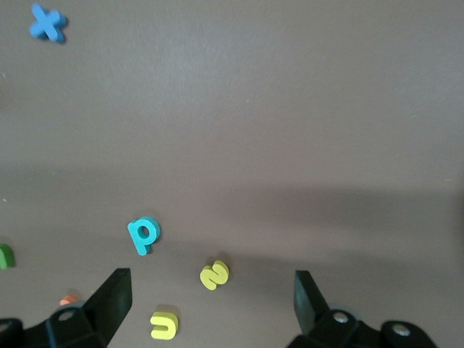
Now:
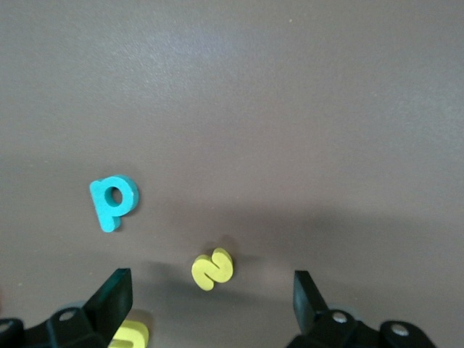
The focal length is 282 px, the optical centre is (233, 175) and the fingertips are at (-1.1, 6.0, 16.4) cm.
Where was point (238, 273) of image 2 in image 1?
[233, 277]
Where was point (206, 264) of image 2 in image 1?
[209, 272]
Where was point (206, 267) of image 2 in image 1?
[209, 274]
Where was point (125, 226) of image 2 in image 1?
[153, 250]
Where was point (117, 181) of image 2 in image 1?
[144, 222]
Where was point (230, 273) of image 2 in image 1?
[226, 277]
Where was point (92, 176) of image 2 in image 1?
[128, 218]
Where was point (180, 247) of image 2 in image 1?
[192, 261]
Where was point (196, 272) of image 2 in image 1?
[203, 278]
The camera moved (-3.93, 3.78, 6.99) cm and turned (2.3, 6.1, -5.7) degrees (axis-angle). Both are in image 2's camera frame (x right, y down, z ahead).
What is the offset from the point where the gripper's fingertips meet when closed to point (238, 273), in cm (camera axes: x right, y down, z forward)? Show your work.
Same point in image 1: (233, 277)
Lens distortion: small
With the camera's turn undone = (233, 277) rotated by (-2.3, -6.1, 5.7) degrees = (192, 289)
Disparity in x = 192 - 238 = -46 px
Pixels from centre = 192 - 233 = -41 px
Depth = (focal length · move right - pixels from centre · move ahead) / disparity = (282 · (-3.93) - (-41) · 6.99) / (-46) = (-1108.26 - (-286.59)) / (-46) = -821.67 / (-46) = 17.9 cm
Right of the camera = (x - centre x) · depth / focal length = (238 - 233) · 17.9 / 282 = 0.3 cm
Down from the camera = (y - centre y) · depth / focal length = (273 - 175) · 17.9 / 282 = 6.2 cm
Offset = (right, down, depth) - fingertips = (0.3, 6.2, 17.9) - (-1.1, 6.0, 16.4) = (1.4, 0.2, 1.5) cm
Is that point where the fingertips would close? maybe
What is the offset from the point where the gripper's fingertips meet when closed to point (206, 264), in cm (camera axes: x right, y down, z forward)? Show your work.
Same point in image 1: (209, 272)
Lens distortion: small
With the camera's turn undone = (209, 272) rotated by (-2.3, -6.1, 5.7) degrees = (167, 282)
Disparity in x = 167 - 206 = -39 px
Pixels from centre = 167 - 233 = -66 px
Depth = (focal length · move right - pixels from centre · move ahead) / disparity = (282 · (-3.93) - (-66) · 6.99) / (-39) = (-1108.26 - (-461.34)) / (-39) = -646.92 / (-39) = 16.6 cm
Right of the camera = (x - centre x) · depth / focal length = (206 - 233) · 16.6 / 282 = -1.6 cm
Down from the camera = (y - centre y) · depth / focal length = (264 - 175) · 16.6 / 282 = 5.2 cm
Offset = (right, down, depth) - fingertips = (-1.6, 5.2, 16.6) - (-1.1, 6.0, 16.4) = (-0.5, -0.8, 0.2) cm
Is that point where the fingertips would close? yes
